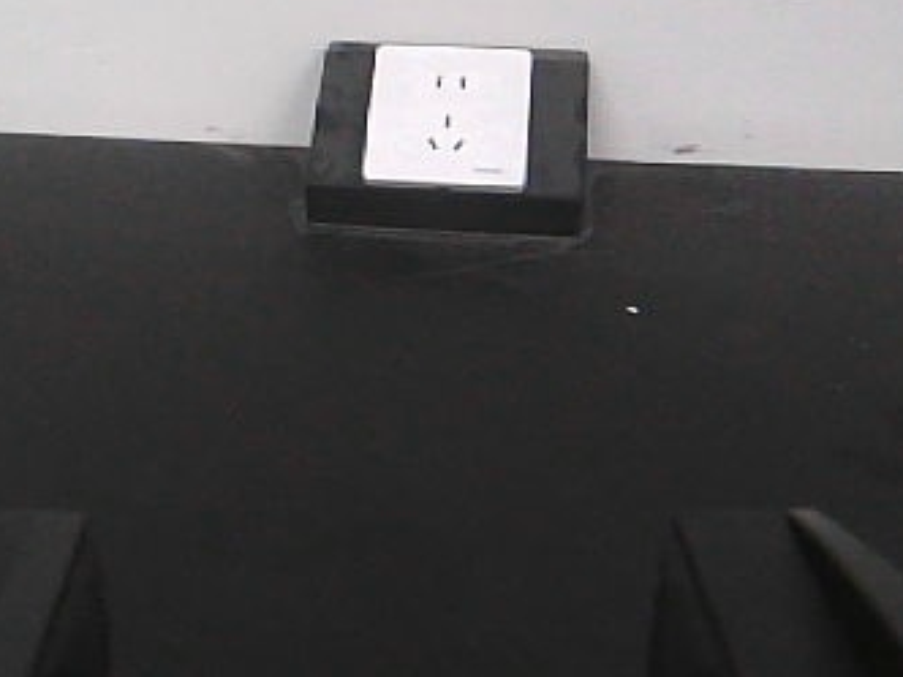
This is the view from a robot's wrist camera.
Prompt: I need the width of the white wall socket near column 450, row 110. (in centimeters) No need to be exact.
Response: 9 centimeters.

